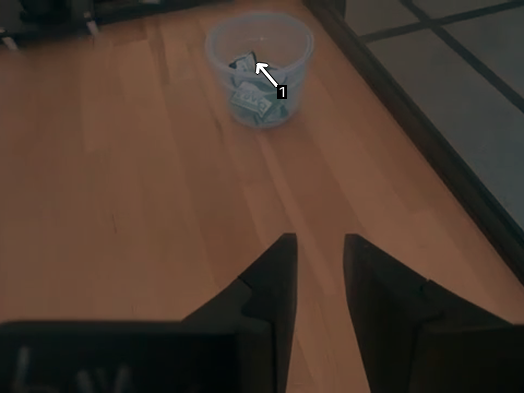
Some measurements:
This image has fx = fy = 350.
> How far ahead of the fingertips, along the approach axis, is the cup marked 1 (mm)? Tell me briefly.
341 millimeters from the fingertips.
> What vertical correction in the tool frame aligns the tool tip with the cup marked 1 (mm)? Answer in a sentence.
The cup marked 1 is 55 millimeters up.
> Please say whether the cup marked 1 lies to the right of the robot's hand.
nope
